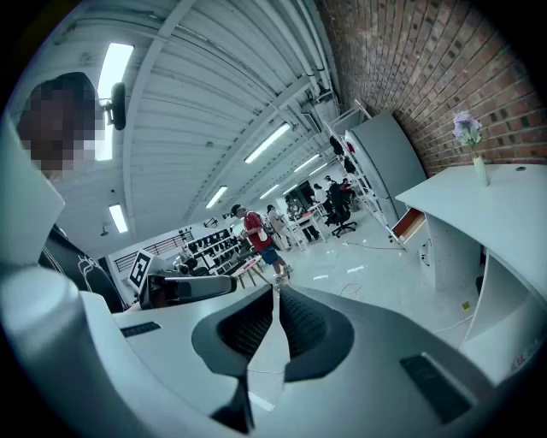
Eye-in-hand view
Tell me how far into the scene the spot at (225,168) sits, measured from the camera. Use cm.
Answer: The depth is 286.8 cm.
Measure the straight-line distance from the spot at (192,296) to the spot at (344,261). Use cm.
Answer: About 218.0 cm, straight-line.
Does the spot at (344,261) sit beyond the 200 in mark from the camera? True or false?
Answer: False
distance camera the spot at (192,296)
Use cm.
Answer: 13.7 cm or so.
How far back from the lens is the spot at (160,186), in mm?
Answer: Estimated at 2243 mm.
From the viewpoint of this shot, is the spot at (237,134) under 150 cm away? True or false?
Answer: False
